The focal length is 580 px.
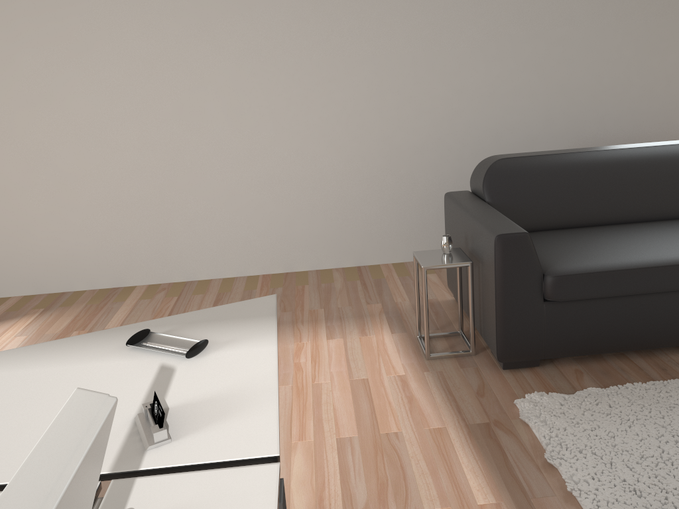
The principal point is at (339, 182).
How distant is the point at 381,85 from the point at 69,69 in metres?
2.04

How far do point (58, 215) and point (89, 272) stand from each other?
0.44 meters

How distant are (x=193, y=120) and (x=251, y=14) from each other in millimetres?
799

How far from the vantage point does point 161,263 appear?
406 centimetres

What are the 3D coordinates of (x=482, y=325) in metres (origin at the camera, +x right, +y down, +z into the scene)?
(0.68, 0.68, 2.77)

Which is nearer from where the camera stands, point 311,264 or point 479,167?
point 479,167

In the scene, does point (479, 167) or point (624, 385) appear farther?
point (479, 167)

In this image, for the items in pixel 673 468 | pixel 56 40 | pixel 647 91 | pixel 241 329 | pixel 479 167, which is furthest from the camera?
pixel 647 91

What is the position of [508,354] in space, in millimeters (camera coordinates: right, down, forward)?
(749, 763, 2578)

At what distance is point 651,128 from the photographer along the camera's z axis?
162 inches

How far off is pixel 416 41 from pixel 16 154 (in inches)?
108

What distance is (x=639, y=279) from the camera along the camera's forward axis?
2.52 m

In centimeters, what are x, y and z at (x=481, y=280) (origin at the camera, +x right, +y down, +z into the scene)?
(66, 46, 272)

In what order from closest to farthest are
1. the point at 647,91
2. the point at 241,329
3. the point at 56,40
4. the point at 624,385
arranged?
the point at 241,329
the point at 624,385
the point at 56,40
the point at 647,91

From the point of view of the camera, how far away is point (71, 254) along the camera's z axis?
4010 millimetres

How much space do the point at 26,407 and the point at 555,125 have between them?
12.0ft

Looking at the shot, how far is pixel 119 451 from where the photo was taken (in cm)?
112

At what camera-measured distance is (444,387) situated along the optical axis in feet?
8.31

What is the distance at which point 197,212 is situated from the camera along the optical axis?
4.02 metres

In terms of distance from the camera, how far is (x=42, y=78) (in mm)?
3785

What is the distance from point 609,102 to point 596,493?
291 cm

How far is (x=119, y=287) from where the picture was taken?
13.4ft

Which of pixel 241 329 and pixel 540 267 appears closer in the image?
pixel 241 329
